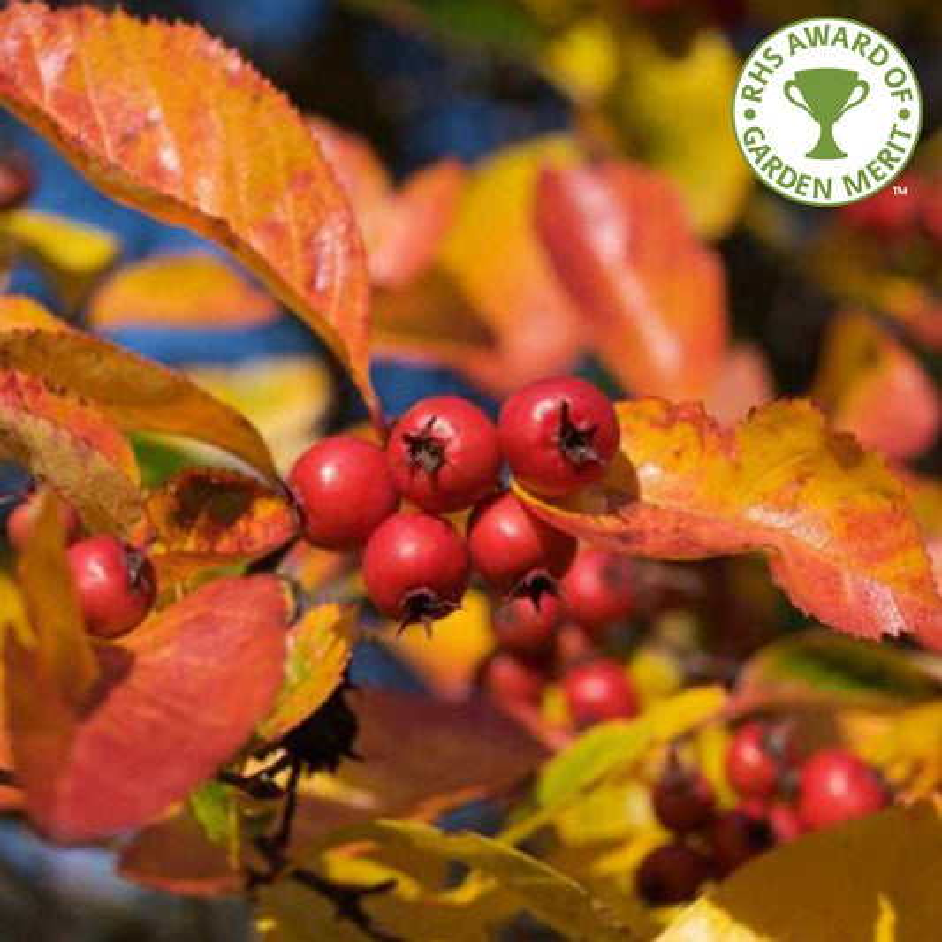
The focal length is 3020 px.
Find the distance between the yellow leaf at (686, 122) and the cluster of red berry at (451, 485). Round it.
roughly 0.29 meters
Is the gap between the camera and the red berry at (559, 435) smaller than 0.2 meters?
no
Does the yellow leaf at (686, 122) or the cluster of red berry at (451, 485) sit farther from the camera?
the yellow leaf
